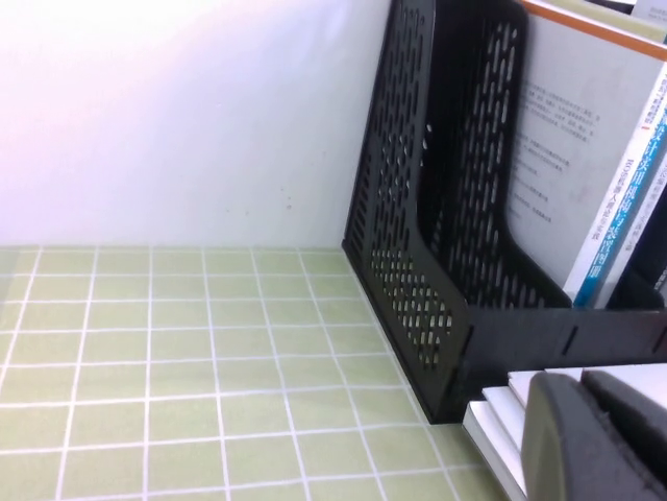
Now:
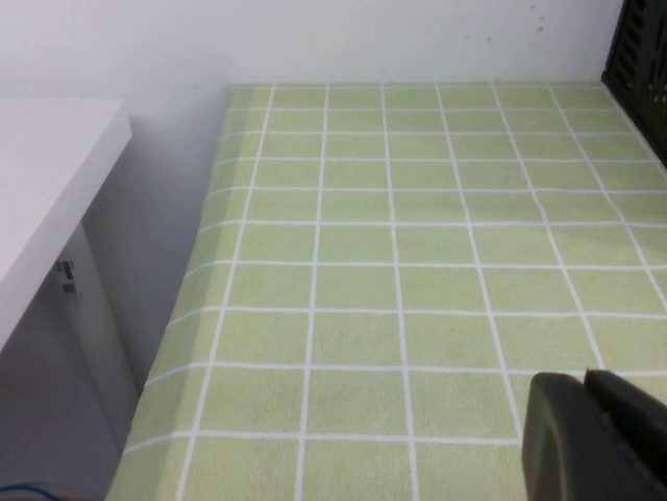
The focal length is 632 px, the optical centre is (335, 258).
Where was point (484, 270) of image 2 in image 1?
[226, 443]
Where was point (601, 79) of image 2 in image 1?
[341, 246]
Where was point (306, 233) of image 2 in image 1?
[60, 415]
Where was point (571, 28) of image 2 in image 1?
[314, 206]
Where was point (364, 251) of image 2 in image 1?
[116, 431]
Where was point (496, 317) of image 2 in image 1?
[232, 492]
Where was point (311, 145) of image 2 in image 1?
[73, 315]
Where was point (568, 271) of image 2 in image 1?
[297, 437]
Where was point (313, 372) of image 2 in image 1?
out of view
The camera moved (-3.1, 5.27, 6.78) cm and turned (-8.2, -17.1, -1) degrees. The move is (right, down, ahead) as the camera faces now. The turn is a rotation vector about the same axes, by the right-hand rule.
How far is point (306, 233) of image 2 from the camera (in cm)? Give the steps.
Match in image 1: (60, 415)
Lens distortion: small
Corrected for the turn = (60, 415) rotated by (8.2, 17.1, 1) degrees = (266, 310)
Disparity in y = 310 - 233 = 77 px
Pixels from centre = 310 - 258 = 52 px
Depth = (focal length * move down - pixels from centre * move ahead) / disparity = (632 * 5.27 - 52 * 6.78) / 77 = (3330.64 - 352.56) / 77 = 2978.08 / 77 = 38.7 cm
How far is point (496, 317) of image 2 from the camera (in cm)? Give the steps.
Match in image 1: (232, 492)
Lens distortion: small
Corrected for the turn = (232, 492) rotated by (8.2, 17.1, 1) degrees = (420, 392)
Disparity in x = 420 - 496 = -76 px
Pixels from centre = 420 - 335 = 85 px
Depth = (focal length * move right - pixels from centre * move ahead) / disparity = (632 * (-3.1) - 85 * 6.78) / (-76) = (-1959.2 - 576.3) / (-76) = -2535.5 / (-76) = 33.4 cm
